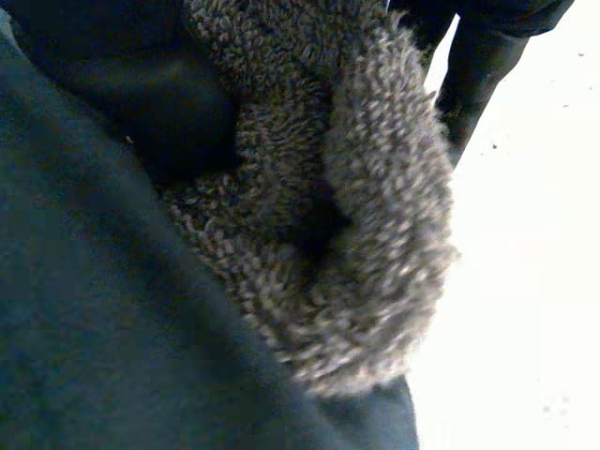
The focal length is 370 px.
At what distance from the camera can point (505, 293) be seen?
496 millimetres

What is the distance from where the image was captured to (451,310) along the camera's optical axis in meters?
0.501

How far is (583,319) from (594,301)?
28 millimetres

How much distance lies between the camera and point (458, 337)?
0.499m

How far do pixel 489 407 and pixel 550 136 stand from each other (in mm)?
377

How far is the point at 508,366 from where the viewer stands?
493 mm

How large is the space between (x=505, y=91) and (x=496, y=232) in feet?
0.643

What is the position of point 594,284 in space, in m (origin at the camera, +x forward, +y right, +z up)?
(0.487, 0.397, -0.083)

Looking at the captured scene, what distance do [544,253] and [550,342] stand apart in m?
0.119

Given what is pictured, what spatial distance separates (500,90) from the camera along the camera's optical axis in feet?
1.658

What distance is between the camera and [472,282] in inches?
19.68

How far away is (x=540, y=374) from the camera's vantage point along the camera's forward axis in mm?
489

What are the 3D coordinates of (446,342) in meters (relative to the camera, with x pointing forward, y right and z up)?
(0.500, 0.204, -0.164)

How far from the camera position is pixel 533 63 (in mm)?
503
